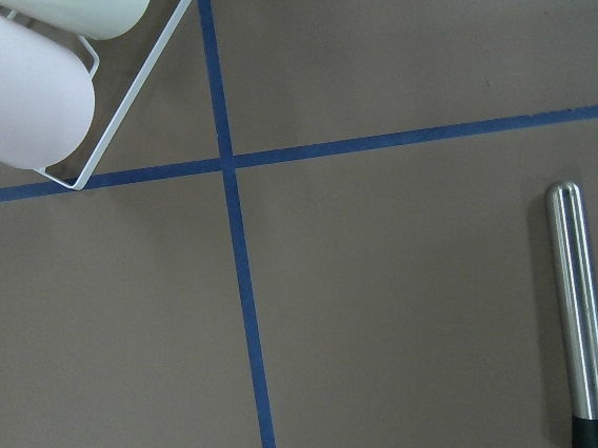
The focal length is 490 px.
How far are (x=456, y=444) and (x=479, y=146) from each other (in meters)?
0.226

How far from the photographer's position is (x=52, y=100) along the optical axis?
245 millimetres

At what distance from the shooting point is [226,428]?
0.360m

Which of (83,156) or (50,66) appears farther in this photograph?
(83,156)

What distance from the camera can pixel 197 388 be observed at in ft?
1.180

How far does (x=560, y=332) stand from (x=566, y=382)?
0.126ft

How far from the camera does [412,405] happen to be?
0.368 m

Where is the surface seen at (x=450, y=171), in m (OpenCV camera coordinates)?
(0.114, -0.039, 0.375)

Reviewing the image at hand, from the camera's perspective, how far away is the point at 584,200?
380mm

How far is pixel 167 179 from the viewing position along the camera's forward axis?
0.362 metres

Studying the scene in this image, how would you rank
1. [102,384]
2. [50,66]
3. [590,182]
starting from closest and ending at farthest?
[50,66] < [102,384] < [590,182]

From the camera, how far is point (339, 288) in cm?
36.8

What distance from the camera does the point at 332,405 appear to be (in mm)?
365

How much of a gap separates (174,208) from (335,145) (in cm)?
12.9

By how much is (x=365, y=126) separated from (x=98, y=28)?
0.194 meters

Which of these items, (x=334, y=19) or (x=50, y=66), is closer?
(x=50, y=66)

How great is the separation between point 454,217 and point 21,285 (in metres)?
0.326

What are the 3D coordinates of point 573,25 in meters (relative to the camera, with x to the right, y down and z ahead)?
(0.211, -0.152, 0.384)

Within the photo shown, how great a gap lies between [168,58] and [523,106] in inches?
10.64

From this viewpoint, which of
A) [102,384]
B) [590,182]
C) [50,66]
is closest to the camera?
[50,66]

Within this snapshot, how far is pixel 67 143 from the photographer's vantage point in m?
0.267

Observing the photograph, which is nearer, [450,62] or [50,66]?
[50,66]

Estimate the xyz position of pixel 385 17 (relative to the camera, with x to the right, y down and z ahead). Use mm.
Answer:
(65, -156, 375)
